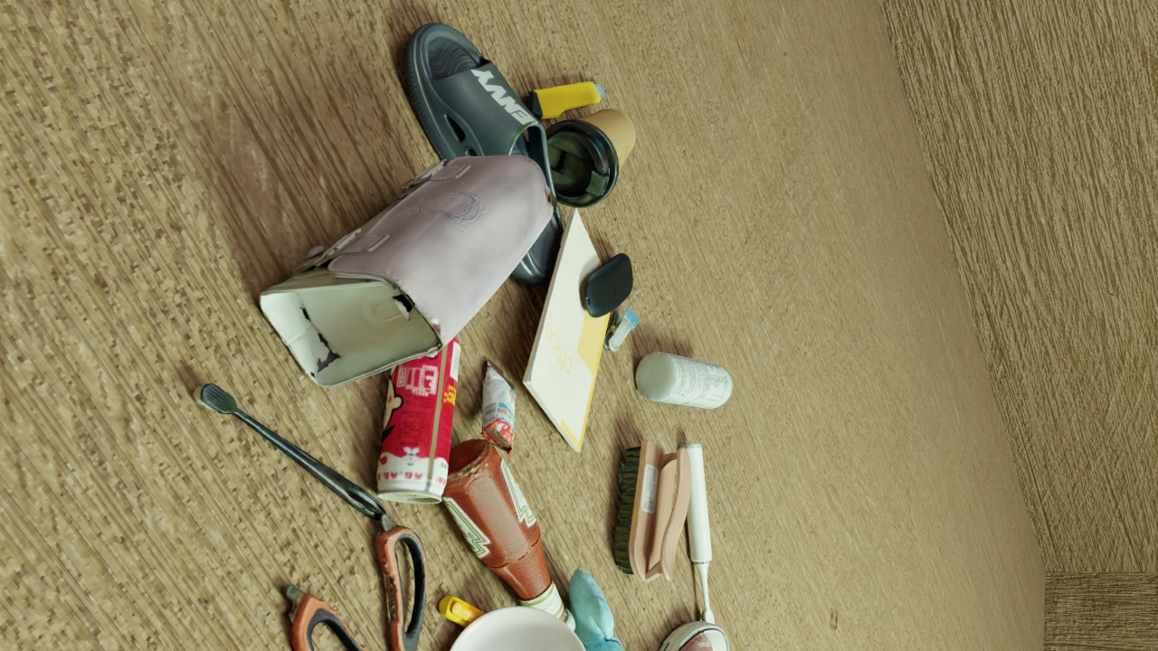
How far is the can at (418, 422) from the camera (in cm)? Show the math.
Opposite edges: (453, 338), (432, 503)
Physical size across the view ≈ 13.1 cm
Size in the image = sqrt((453 - 432)^2 + (503 - 338)^2) = 166 px
Focal length ≈ 830 px
Depth = focal length * physical size / size in the image = 830 * 13.1 / 166 = 65.5 cm
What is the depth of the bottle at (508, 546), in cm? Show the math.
Opposite edges: (475, 439), (572, 629)
Physical size across the view ≈ 18.3 cm
Size in the image = sqrt((572 - 475)^2 + (629 - 439)^2) = 213 px
Depth = focal length * physical size / size in the image = 830 * 18.3 / 213 = 71.3 cm
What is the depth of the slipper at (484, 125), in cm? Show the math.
Opposite edges: (414, 31), (556, 259)
Physical size across the view ≈ 25.5 cm
Size in the image = sqrt((556 - 414)^2 + (259 - 31)^2) = 269 px
Depth = focal length * physical size / size in the image = 830 * 25.5 / 269 = 78.7 cm
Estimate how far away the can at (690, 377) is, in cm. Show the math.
Opposite edges: (635, 372), (733, 390)
Physical size across the view ≈ 12.1 cm
Size in the image = sqrt((733 - 635)^2 + (390 - 372)^2) = 100 px
Depth = focal length * physical size / size in the image = 830 * 12.1 / 100 = 100.4 cm
